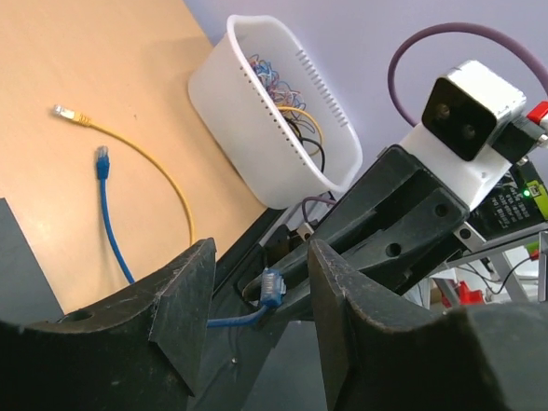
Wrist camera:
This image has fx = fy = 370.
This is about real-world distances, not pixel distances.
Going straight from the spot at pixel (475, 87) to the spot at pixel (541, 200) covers 13.6 cm.
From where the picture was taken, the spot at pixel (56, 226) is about 38.1 cm away.
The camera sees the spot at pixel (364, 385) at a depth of 6.3 cm.
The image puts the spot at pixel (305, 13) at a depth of 72.4 cm.
